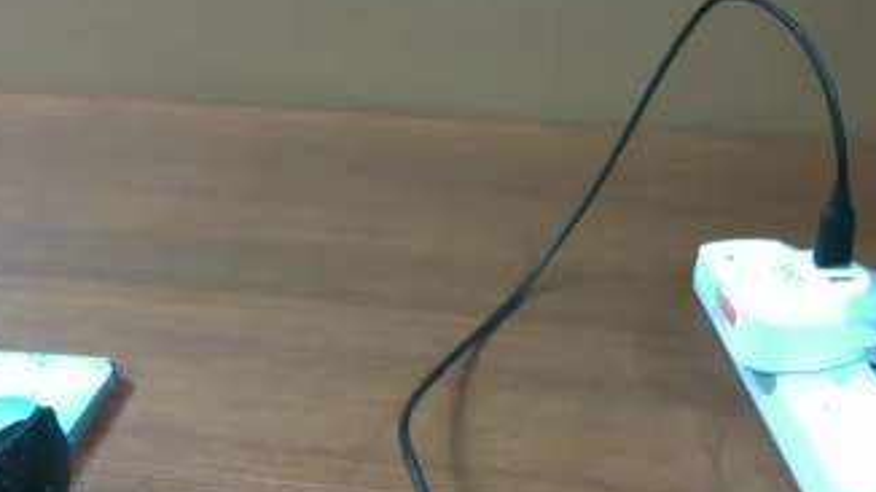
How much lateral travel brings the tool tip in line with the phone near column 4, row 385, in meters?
left 0.204 m

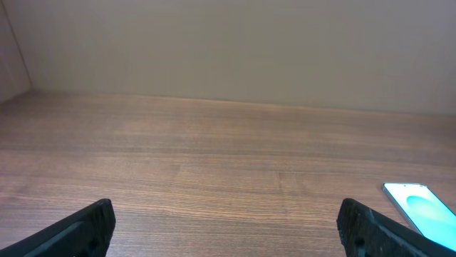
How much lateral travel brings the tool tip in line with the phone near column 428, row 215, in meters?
right 0.274 m

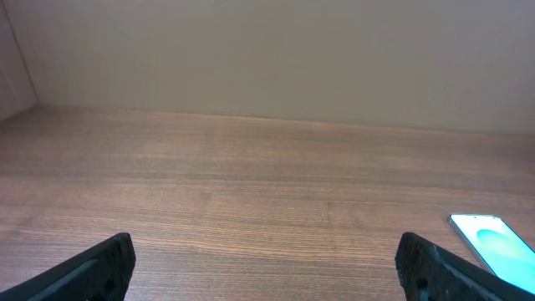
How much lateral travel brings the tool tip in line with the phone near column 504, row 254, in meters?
right 0.273 m

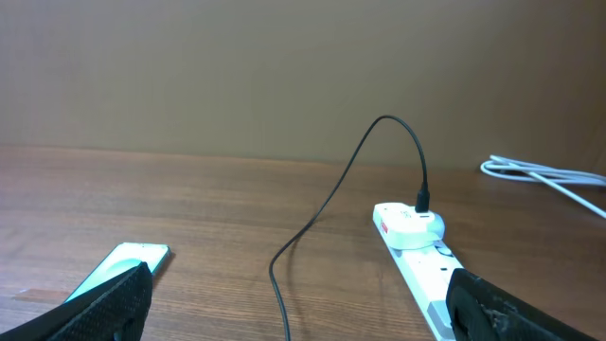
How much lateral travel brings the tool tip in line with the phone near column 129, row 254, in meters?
left 0.205 m

